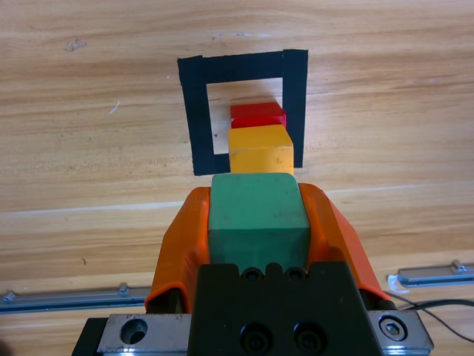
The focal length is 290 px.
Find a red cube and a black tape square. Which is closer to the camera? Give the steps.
Red cube: pixel (257, 116), depth ≈ 21.2 cm
Black tape square: pixel (194, 111), depth ≈ 24.7 cm
Compare the depths: 21.2 < 24.7
Closer to the camera: red cube
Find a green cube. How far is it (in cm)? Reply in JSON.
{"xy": [258, 210], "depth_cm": 11.5}
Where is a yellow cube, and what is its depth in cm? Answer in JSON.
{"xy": [258, 150], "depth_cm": 18.2}
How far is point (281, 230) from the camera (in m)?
0.107
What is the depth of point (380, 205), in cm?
29.7
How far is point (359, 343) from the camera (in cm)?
5.8
